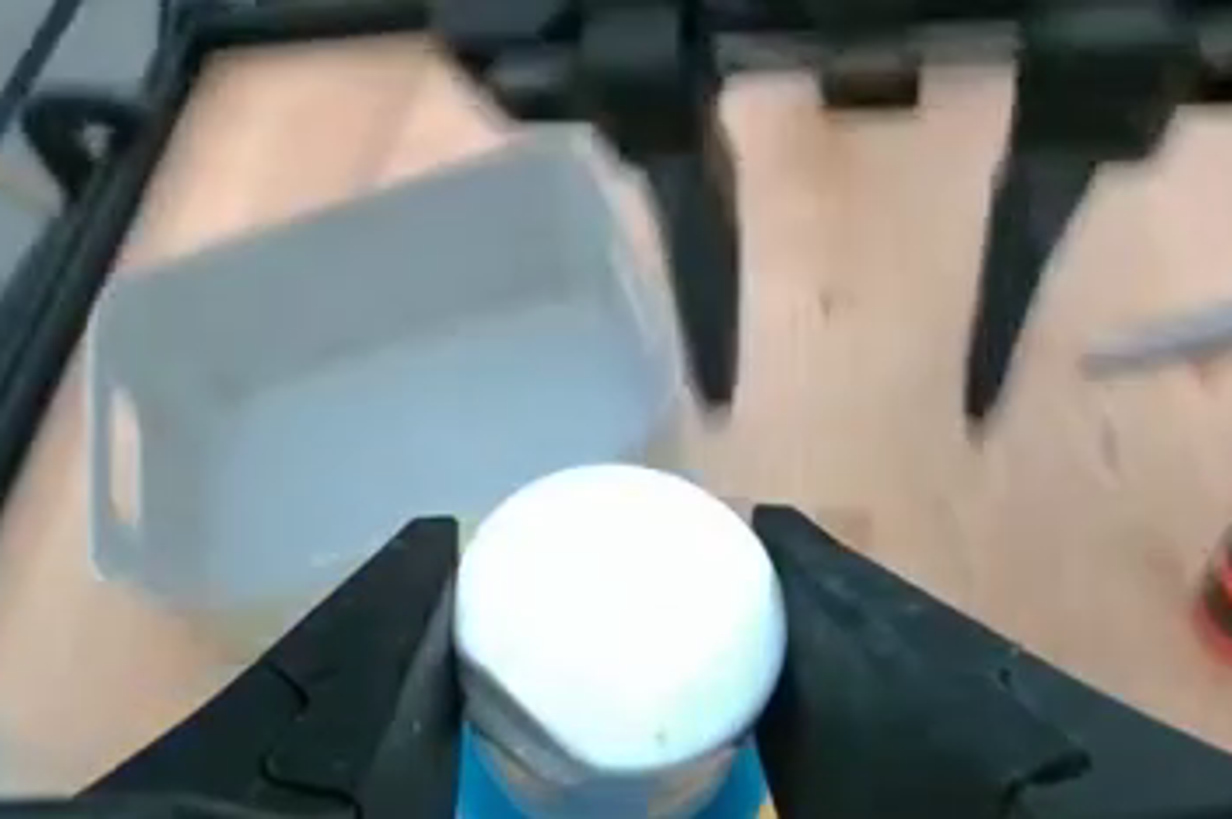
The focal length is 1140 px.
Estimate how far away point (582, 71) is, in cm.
23.5
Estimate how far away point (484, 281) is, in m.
0.452
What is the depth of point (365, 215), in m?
0.419
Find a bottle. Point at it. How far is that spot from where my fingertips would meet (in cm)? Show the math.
Where the fingertips would meet: at (594, 554), depth ≈ 11.0 cm
Bottle: at (614, 575), depth ≈ 8.8 cm
Ahead = object depth - fingertip depth = 8.8 - 11.0 = -2.2 cm
Right of the fingertips ≈ 0.0 cm
Down from the fingertips ≈ -0.2 cm
Distance = √(ahead² + right² + down²) = √((-2.2)² + 0.0² + (-0.2)²) = 2.2 cm
